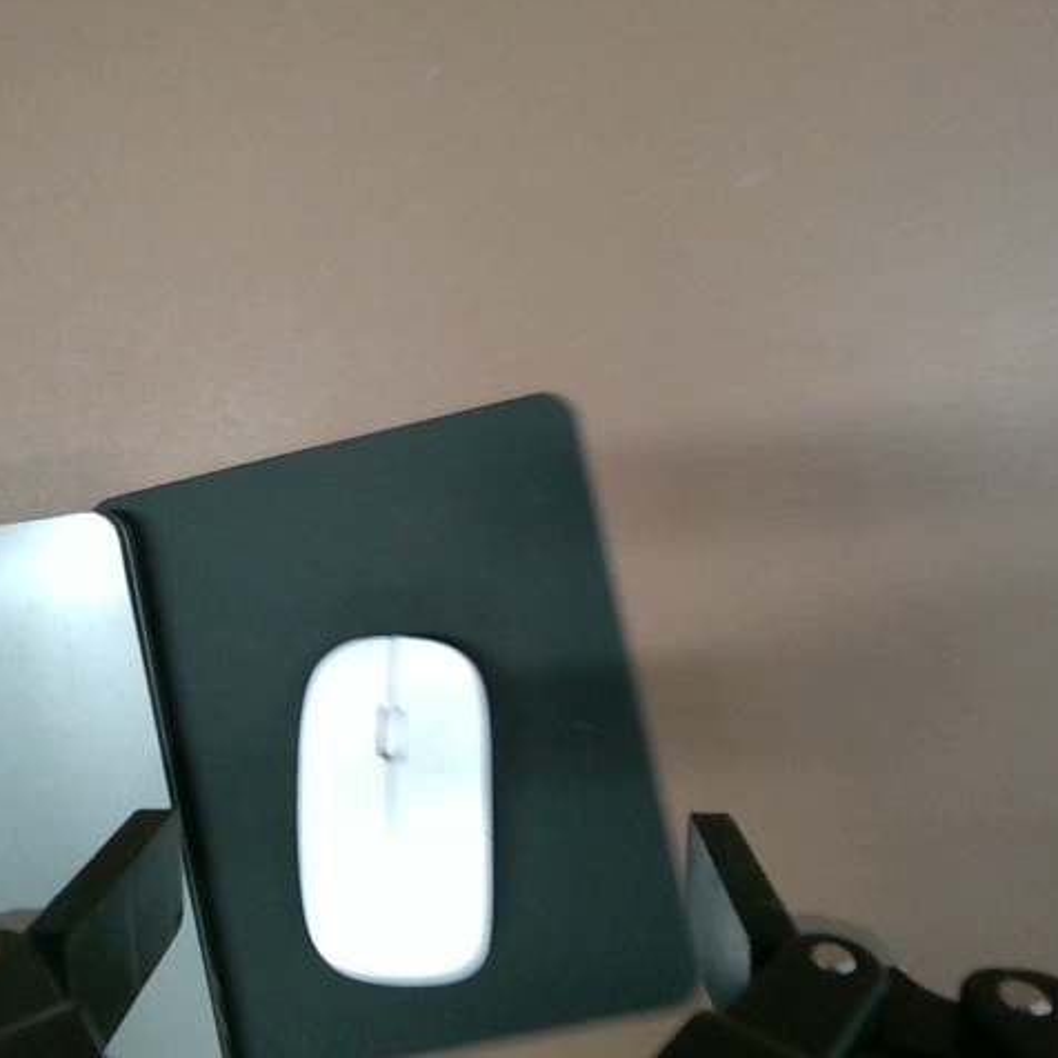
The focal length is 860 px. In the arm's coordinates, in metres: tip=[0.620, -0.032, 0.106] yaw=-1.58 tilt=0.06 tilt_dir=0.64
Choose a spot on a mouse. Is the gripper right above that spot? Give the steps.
Mouse: pixel (394, 730)
Spot straight below the gripper: (467, 721)
Error right in the image ~ -0.023 m
Error up in the image ~ -0.002 m
Image right, in the arm's axes = (cos(yaw), sin(yaw)) = (cos(-1.58), sin(-1.58)) = (-0.009, -1.000)
Image up, in the arm's axes = (-sin(yaw), cos(yaw)) = (1.000, -0.009)
Move = error right * image right + error up * image up = -0.023 * (-0.009, -1.000) + (-0.002) * (1.000, -0.009) = (-0.002, 0.023) m
Target = tip + move = (0.620, -0.032) + (-0.002, 0.023) = (0.618, -0.009) m
Length of the move = sqrt((-0.002)**2 + 0.023**2) = 0.023 m
Lined up (within 0.02 m)? 0.023 >= 0.02, so no
